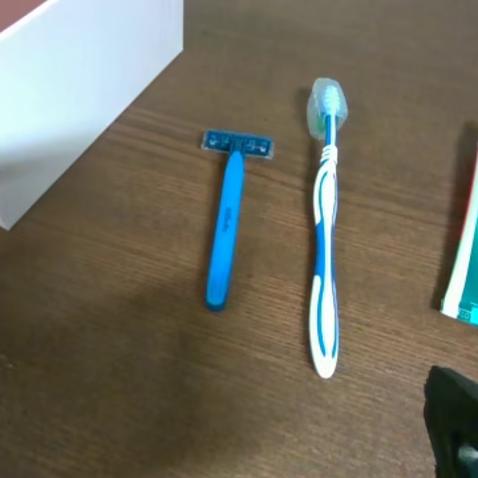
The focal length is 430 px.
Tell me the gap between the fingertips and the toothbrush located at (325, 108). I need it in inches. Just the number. 8.6
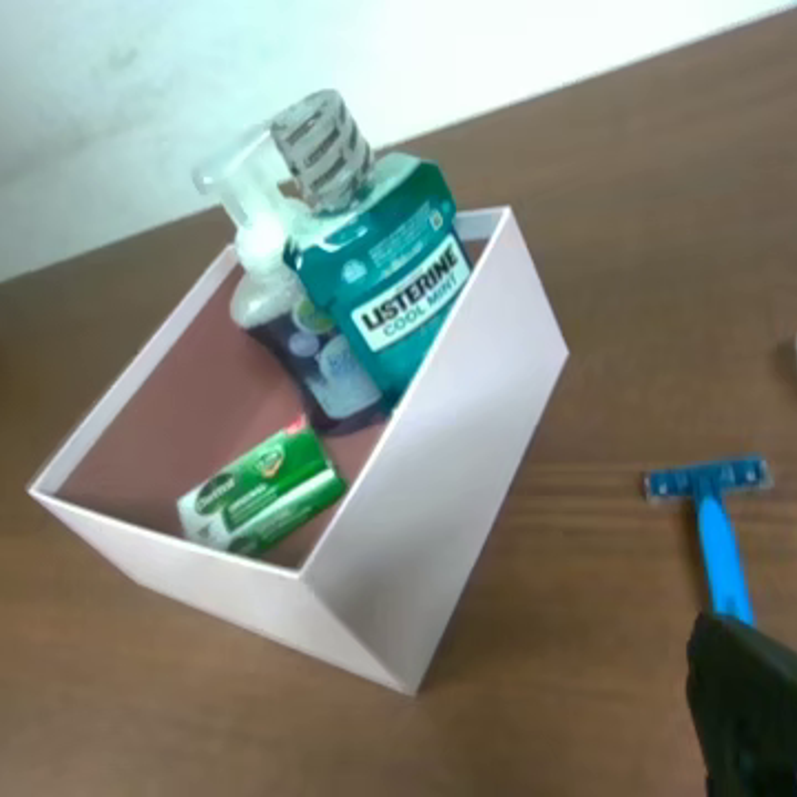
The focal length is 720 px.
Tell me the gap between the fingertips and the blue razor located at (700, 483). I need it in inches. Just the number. 9.2
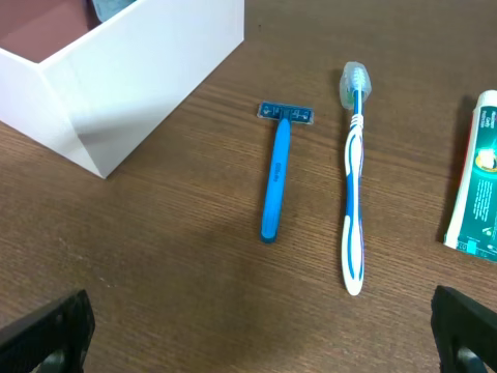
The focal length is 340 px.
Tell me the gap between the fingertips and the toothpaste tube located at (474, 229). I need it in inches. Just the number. 7.1
